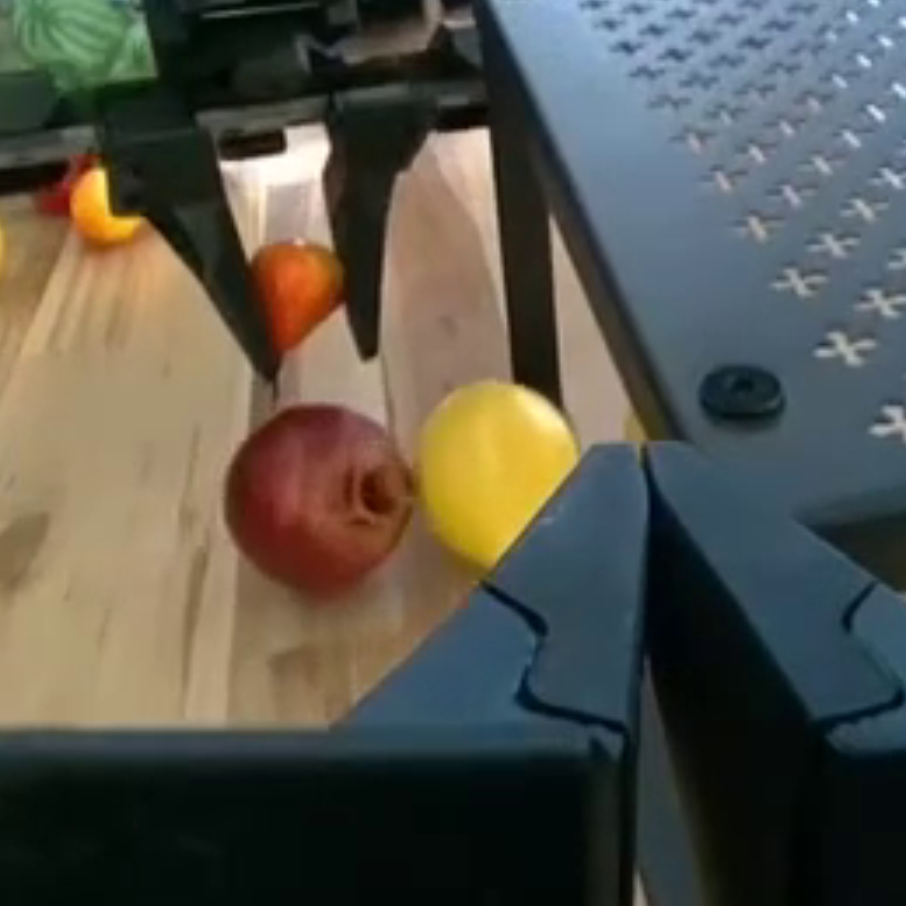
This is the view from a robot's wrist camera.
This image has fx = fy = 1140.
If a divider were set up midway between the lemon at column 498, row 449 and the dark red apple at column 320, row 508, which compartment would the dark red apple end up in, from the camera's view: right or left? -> Left
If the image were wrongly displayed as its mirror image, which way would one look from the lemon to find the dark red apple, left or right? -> Right
